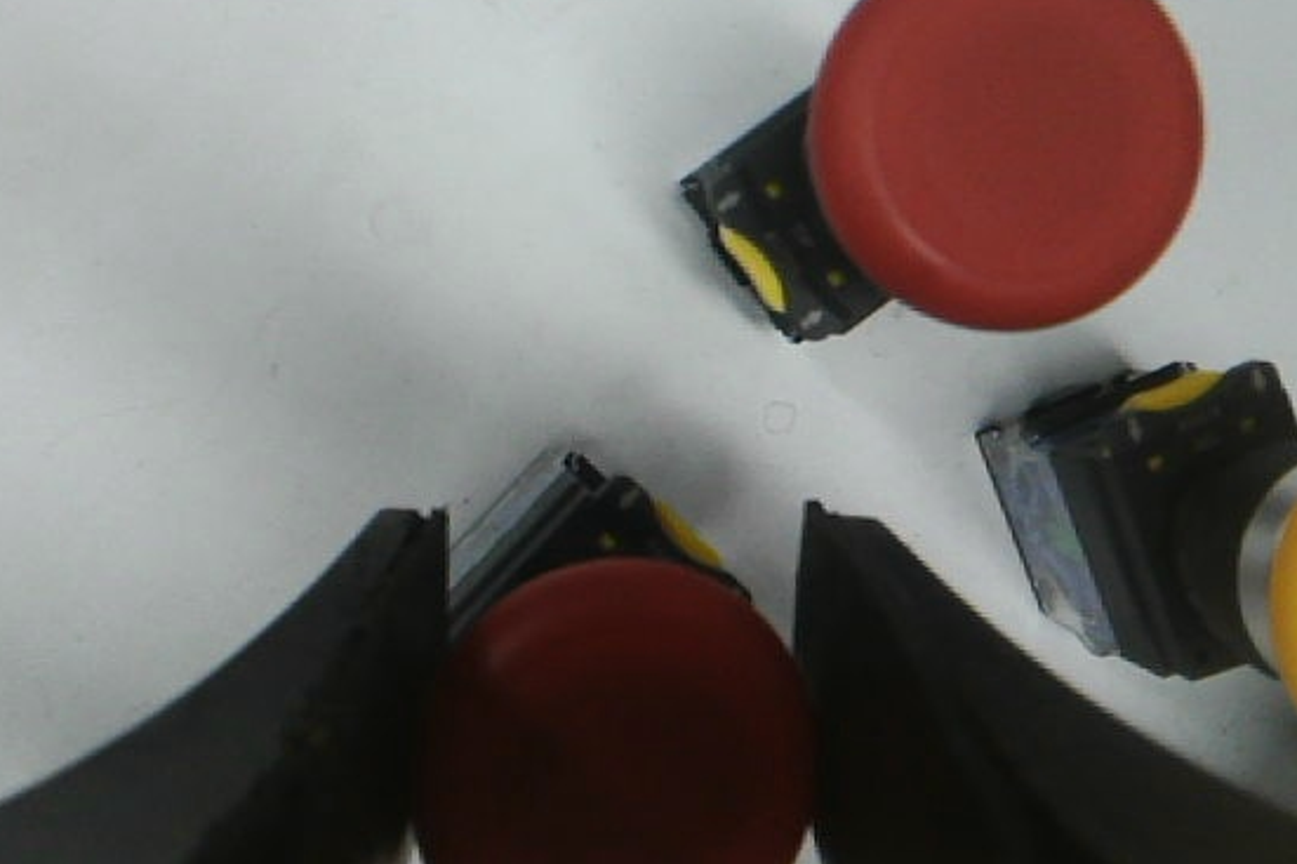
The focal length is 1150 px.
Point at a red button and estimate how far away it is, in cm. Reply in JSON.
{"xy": [1008, 125], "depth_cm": 10.8}
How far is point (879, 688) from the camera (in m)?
0.100
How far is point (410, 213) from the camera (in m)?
0.177
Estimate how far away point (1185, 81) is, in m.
0.111
